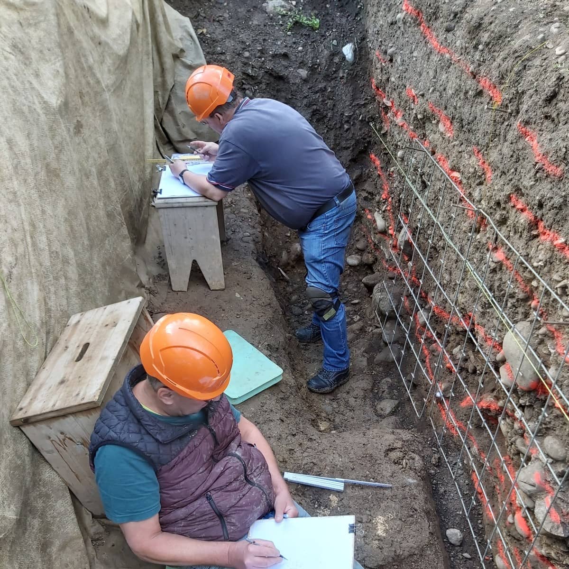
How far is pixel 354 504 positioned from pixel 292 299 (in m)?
2.28

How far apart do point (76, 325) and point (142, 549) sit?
1122mm

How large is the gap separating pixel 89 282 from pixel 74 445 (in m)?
1.13

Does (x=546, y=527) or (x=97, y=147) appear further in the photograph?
(x=97, y=147)

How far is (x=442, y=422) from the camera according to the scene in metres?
2.97

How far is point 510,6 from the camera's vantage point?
283cm

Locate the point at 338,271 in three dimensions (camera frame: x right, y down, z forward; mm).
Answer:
(377, -91, 3469)

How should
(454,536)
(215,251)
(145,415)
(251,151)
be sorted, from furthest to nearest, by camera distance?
(215,251)
(251,151)
(454,536)
(145,415)

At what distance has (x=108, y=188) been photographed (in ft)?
10.6

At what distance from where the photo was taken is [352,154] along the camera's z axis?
194 inches

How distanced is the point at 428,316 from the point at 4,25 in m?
2.95

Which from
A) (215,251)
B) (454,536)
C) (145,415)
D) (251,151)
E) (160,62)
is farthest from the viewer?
(160,62)

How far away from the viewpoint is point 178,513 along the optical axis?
1.80 m

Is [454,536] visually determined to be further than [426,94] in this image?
No

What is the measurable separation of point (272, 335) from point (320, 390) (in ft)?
1.72

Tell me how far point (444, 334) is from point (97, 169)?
2.41 meters

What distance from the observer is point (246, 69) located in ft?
17.1

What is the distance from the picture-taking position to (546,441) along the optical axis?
2010 mm

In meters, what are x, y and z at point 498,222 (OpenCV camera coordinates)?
(1.11, -0.32, 2.59)

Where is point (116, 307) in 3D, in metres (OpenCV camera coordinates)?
(-0.82, 0.11, 2.44)

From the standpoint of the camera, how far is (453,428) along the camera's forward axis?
284 cm

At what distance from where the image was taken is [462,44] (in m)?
3.03
